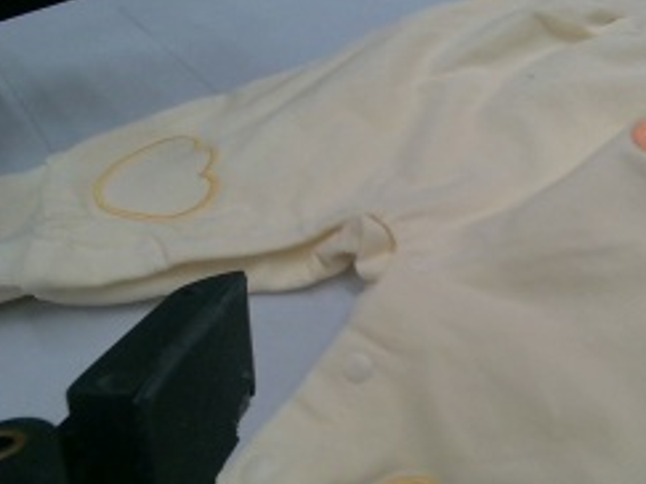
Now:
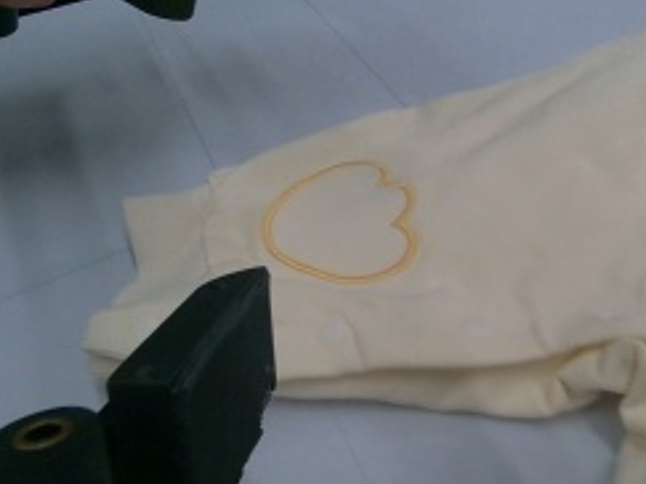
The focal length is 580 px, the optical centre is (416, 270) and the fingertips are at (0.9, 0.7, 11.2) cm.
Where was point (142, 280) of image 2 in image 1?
out of view
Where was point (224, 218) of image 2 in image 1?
[60, 185]
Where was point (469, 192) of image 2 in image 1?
[259, 145]
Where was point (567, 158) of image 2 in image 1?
[336, 113]
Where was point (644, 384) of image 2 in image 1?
[370, 243]
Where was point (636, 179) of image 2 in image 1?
[391, 123]
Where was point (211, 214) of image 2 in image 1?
[48, 184]
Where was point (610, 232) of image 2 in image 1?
[366, 159]
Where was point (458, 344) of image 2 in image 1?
[241, 242]
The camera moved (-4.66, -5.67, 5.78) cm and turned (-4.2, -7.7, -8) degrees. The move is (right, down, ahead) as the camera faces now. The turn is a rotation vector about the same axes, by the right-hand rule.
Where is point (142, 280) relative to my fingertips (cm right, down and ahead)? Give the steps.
Same point in image 1: out of view, so can't triangulate
Depth ≈ 20.4 cm
Right of the camera = (x - centre x) × depth / focal length = (142 - 416) × 20.4 / 580 = -9.6 cm
Down from the camera = (y - centre y) × depth / focal length = (280 - 270) × 20.4 / 580 = 0.4 cm
Offset = (right, down, depth) - fingertips = (-9.6, 0.4, 20.4) - (0.9, 0.7, 11.2) = (-10.5, -0.3, 9.2) cm
Would the fingertips close on that exact spot? no
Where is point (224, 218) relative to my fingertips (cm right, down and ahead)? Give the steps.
Same point in image 1: (60, 185)
Lens distortion: small
With the camera's turn undone = (60, 185) rotated by (4.2, 7.7, 8) degrees = (172, 107)
Shift in y = 107 - 218 = -111 px
Pixels from centre = 107 - 270 = -163 px
Depth = (focal length × move down - pixels from centre × move ahead) / shift = (580 × (-5.67) - (-163) × 5.78) / (-111) = (-3288.6 - (-942.14)) / (-111) = -2346.46 / (-111) = 21.1 cm
Right of the camera = (x - centre x) × depth / focal length = (224 - 416) × 21.1 / 580 = -7.0 cm
Down from the camera = (y - centre y) × depth / focal length = (218 - 270) × 21.1 / 580 = -1.9 cm
Offset = (right, down, depth) - fingertips = (-7.0, -1.9, 21.1) - (0.9, 0.7, 11.2) = (-7.9, -2.6, 9.9) cm
Would the fingertips close on that exact spot? no
